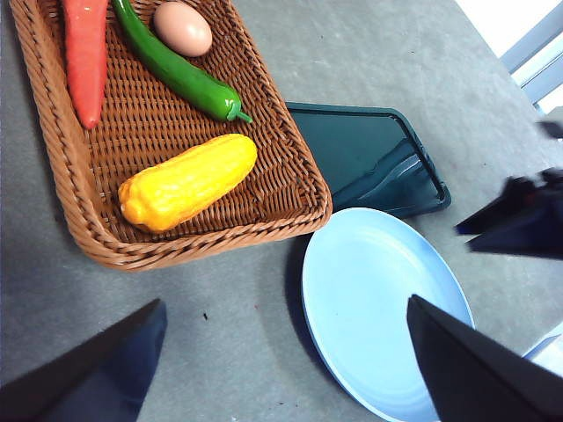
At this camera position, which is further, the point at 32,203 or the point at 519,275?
the point at 519,275

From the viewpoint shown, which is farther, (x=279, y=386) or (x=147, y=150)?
(x=147, y=150)

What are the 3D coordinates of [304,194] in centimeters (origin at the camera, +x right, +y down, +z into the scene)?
(1.4, -1.4, 34.1)

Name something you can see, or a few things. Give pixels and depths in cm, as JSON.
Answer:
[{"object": "brown wicker basket", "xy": [52, 141], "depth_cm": 23.9}, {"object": "corn", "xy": [187, 182], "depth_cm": 27.7}, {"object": "tan egg", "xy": [182, 27], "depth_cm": 38.1}, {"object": "red-orange carrot", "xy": [86, 52], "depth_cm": 31.0}, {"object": "green pepper", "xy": [177, 70], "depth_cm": 36.1}]

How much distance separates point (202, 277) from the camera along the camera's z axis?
0.314 m

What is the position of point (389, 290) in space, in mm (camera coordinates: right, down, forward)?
(103, 80, 406)

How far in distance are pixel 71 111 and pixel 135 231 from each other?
99mm

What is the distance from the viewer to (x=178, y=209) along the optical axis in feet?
0.887

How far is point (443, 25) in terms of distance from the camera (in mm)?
905

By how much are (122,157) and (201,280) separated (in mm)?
116

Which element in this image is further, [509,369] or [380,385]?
[380,385]

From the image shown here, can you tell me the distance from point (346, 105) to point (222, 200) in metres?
0.273

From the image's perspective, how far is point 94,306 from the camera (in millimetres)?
266

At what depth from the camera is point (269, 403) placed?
0.291 m

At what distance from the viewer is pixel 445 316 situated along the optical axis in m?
0.104

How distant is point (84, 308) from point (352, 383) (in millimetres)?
210

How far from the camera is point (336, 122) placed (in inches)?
19.84

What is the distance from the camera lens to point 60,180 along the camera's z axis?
0.756 ft
